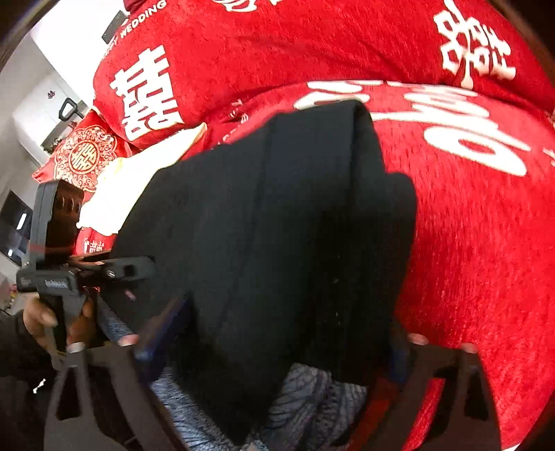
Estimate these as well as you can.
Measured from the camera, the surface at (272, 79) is 36.0 cm away.
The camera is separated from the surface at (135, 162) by 55.7 cm.
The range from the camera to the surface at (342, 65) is 28.6 cm.
